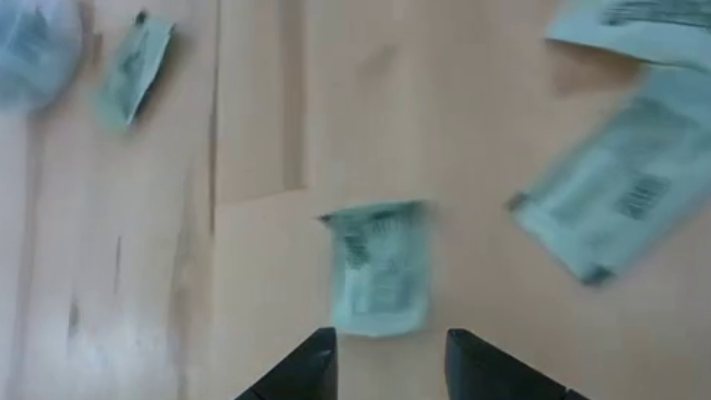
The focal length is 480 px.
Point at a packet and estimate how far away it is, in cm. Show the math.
Location: (379, 268)
Edges: (372, 203), (388, 336)
Span in pixels = sqrt((388 - 372)**2 + (336 - 203)**2) = 134 px
Actual span ~ 4.4 cm
Distance = focal length * actual span / span in pixels = 480 * 4.4 / 134 = 15.8 cm
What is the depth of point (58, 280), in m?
0.232
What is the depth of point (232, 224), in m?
0.190
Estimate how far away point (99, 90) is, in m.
0.242
